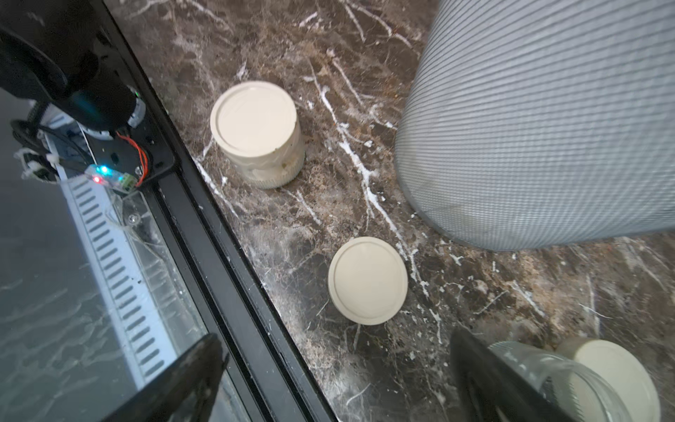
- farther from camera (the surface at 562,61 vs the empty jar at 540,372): The empty jar at 540,372
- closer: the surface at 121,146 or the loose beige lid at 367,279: The loose beige lid at 367,279
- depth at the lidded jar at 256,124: 22 cm
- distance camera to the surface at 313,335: 23 cm
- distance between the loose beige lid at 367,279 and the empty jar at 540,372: 15 cm
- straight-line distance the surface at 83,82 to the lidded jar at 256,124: 17 cm
